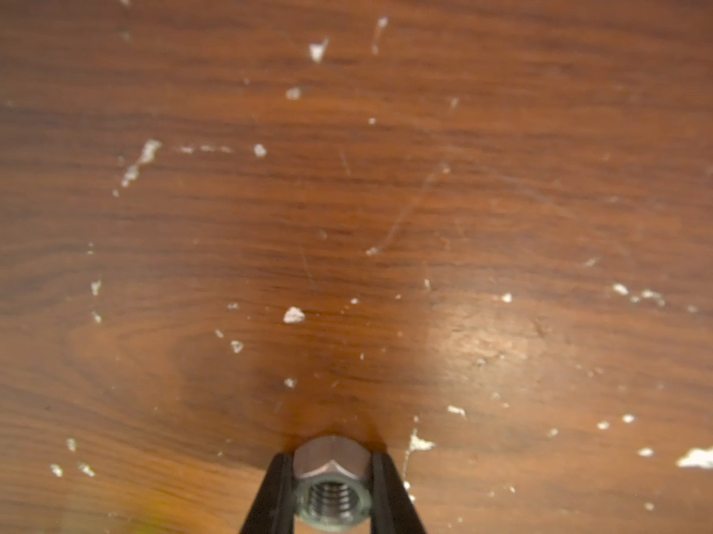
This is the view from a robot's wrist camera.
How far away does point (146, 403) sit from the point where this was shot (inches)?
About 3.1 inches from the camera.
i need the depth for point (193, 206)
(in inches)
Point (193, 206) sits about 2.6 inches away.
Please tell me the depth of point (580, 288) as seen from the camera. (in inches)
Roughly 2.9 inches.
What's the length of the vector from point (72, 482) to point (193, 206) (inches)?
They're about 4.1 inches apart.
How far is point (648, 352) located from point (358, 396) (inches)?
~2.9 inches
Check which of point (72, 482) and point (248, 105) is farther from the camera.
It's point (72, 482).
Range to point (648, 352) (inches)?
About 3.2 inches.
Could you tell me how far apart point (248, 105) and point (146, 403) really are (inches)?
The distance is about 3.2 inches.
